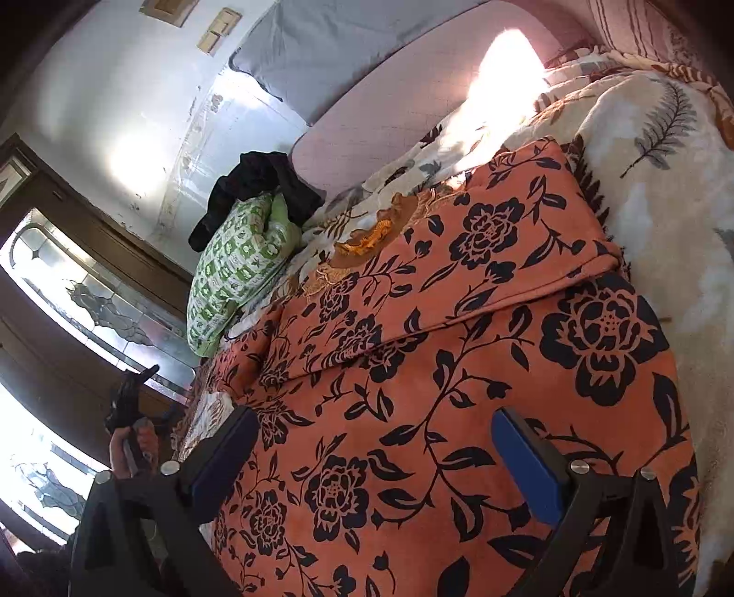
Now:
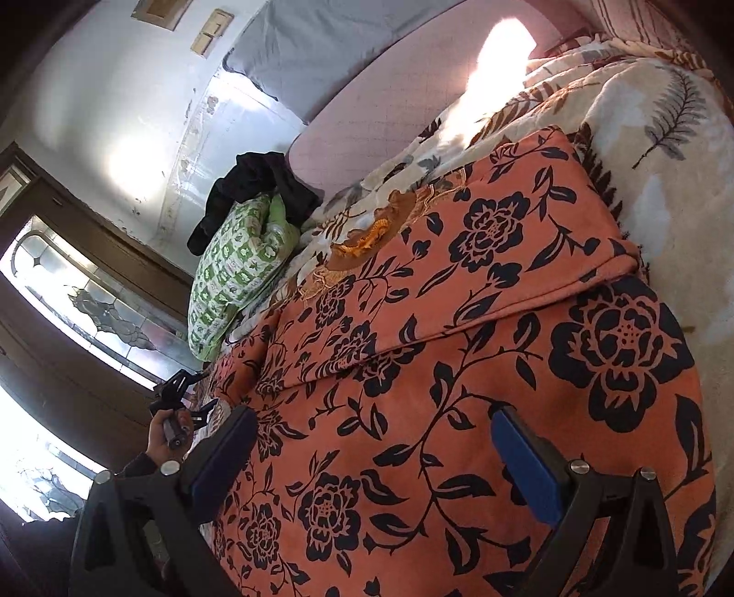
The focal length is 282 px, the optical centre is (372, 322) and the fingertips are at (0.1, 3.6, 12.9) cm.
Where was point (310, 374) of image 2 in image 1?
[315, 365]
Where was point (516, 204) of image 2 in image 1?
[512, 208]
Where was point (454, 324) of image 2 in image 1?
[455, 315]
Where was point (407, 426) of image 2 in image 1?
[412, 408]
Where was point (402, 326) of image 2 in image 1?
[406, 318]
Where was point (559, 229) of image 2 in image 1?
[550, 232]
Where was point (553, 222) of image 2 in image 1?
[545, 226]
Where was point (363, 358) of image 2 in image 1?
[369, 347]
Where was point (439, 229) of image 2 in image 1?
[440, 231]
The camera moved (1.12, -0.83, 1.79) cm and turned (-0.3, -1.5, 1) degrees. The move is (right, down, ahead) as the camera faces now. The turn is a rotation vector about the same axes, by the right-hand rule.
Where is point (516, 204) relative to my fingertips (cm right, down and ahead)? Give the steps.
In image 1: (512, 208)
Lens distortion: too large to triangulate
Depth by eye ≈ 17.8 cm
Right of the camera ≈ 10.8 cm
Down from the camera ≈ -8.9 cm
Offset = (right, down, depth) − fingertips = (10.8, -8.9, 17.8) − (0.1, 3.6, 12.9) = (10.7, -12.5, 4.9) cm
Between the fingers? no
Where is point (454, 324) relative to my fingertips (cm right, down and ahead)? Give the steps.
In image 1: (455, 315)
Lens distortion: small
Without the rotation = (455, 315) rotated by (0.3, 1.5, -1) degrees = (463, 312)
Disparity in y = 312 − 324 = -12 px
Pixels from centre = 312 − 322 = -10 px
Depth = (focal length × move down − pixels from centre × move ahead) / disparity = (282 × (-0.83) − (-10) × 1.79) / (-12) = (-234.06 − (-17.9)) / (-12) = -216.16 / (-12) = 18.0 cm
Right of the camera ≈ 5.4 cm
Down from the camera ≈ 0.2 cm
Offset = (right, down, depth) − fingertips = (5.4, 0.2, 18.0) − (0.1, 3.6, 12.9) = (5.3, -3.4, 5.1) cm
Between the fingers? no
